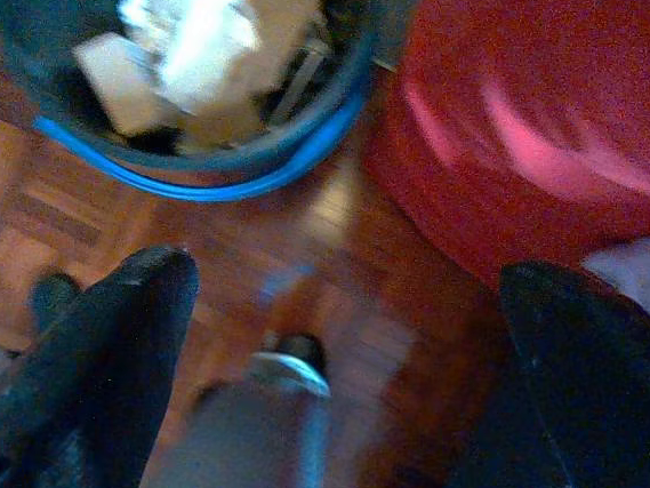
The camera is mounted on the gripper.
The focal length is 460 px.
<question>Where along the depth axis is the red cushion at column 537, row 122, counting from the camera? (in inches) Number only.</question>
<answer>9.2</answer>
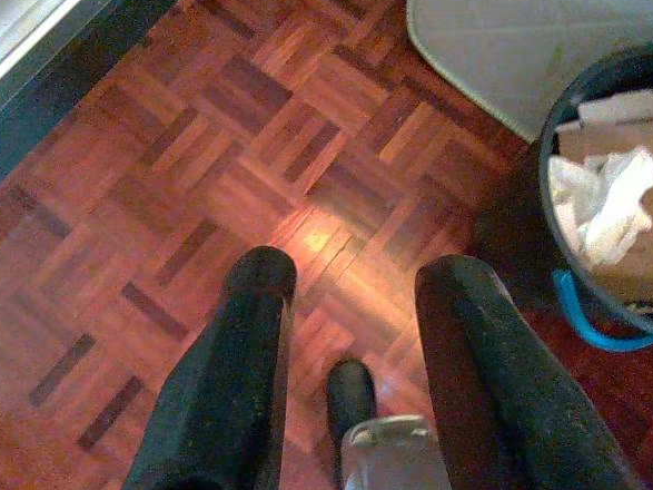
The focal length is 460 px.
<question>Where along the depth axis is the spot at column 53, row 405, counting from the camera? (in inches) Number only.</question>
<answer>25.3</answer>
